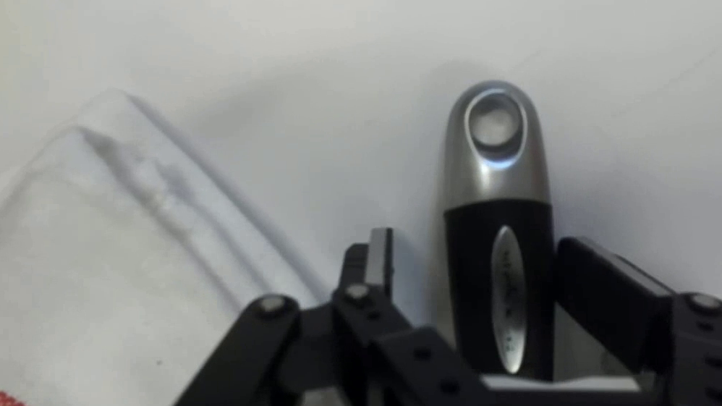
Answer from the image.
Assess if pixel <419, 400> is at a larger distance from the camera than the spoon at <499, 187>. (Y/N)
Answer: N
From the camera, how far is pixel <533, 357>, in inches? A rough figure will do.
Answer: 6
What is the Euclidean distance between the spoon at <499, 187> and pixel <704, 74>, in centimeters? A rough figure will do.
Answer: 7
